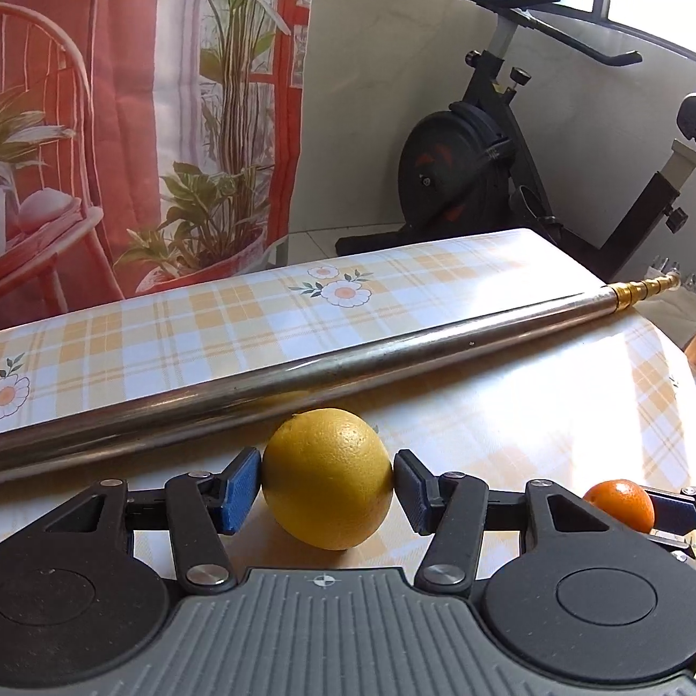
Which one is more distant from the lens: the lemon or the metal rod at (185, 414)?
I think the metal rod.
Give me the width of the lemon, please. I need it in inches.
Around 1.8 in across.
